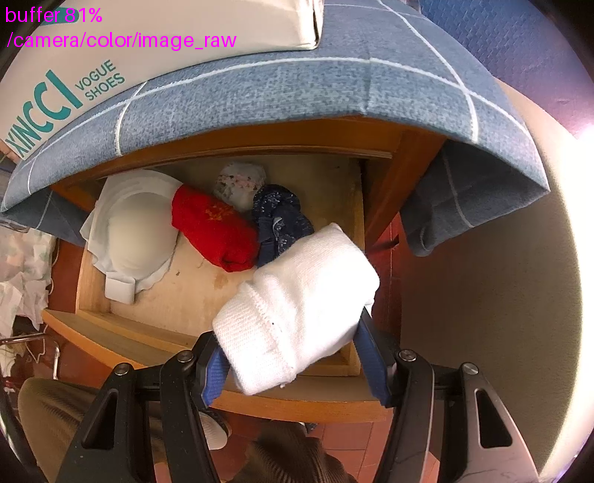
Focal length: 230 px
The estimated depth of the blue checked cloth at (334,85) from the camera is 4.8 centimeters.
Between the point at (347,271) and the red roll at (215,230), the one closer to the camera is the point at (347,271).
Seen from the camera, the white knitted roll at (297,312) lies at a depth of 9.3 centimeters.
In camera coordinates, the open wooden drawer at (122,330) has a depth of 18.2 centimeters.
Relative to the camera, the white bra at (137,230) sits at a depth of 23.4 centimeters.
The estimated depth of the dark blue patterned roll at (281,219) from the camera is 22.6 centimeters.
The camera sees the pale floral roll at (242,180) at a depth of 25.0 centimeters.
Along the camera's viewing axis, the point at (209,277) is 26.3 centimeters out.
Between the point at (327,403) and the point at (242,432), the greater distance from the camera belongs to the point at (242,432).
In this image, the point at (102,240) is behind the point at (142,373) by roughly 16.0 centimeters.
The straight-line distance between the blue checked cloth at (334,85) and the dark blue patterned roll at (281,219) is 17.9 centimeters.
